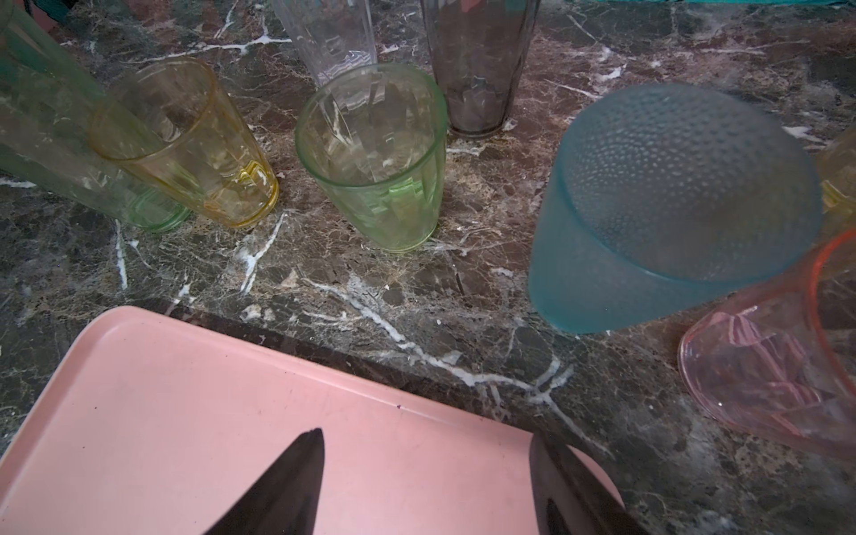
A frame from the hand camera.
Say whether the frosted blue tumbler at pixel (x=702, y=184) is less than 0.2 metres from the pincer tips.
Yes.
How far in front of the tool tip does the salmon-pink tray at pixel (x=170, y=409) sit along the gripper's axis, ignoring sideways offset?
0.089 metres.
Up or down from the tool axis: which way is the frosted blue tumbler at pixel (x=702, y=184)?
Up.
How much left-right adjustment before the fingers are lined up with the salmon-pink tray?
0.176 metres left.
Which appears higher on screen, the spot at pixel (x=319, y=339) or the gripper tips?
The spot at pixel (x=319, y=339).
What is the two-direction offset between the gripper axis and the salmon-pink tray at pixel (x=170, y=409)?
0.176 metres left, 0.085 metres down.
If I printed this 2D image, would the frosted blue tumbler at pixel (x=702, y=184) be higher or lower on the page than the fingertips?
Higher.
